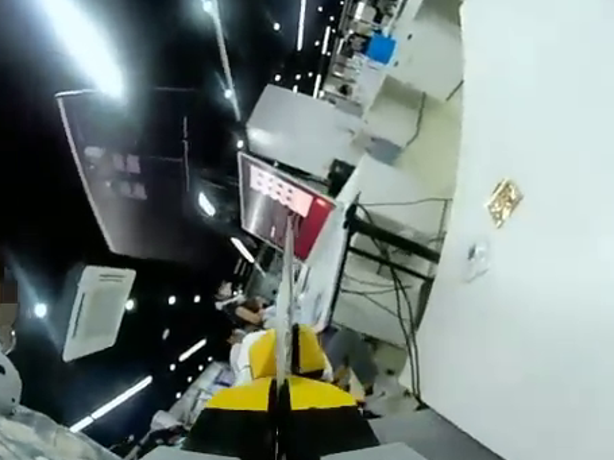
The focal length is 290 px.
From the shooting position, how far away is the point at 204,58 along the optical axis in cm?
288.8

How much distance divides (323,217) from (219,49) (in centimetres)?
354.5

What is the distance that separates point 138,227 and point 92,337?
225.4cm

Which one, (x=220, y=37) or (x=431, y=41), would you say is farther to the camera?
(x=220, y=37)

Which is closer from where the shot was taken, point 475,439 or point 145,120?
point 475,439

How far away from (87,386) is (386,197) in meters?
3.68

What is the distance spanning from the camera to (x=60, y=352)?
171.9 cm

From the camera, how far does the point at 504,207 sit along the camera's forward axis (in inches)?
13.04

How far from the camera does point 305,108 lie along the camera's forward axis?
464.1 cm

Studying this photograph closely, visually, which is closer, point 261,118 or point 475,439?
point 475,439

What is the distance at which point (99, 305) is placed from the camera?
80.82 inches

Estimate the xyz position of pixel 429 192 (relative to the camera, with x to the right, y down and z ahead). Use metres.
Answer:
(0.964, -0.307, 2.089)

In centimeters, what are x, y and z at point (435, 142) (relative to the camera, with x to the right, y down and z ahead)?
(138.4, -95.5, 275.9)

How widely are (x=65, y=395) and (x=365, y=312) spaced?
3133 mm

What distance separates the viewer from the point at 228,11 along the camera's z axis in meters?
2.75

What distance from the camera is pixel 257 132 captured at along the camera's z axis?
4.78 metres

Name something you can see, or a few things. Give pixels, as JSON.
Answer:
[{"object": "thin packet", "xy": [288, 301]}]

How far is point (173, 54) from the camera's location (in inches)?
92.99
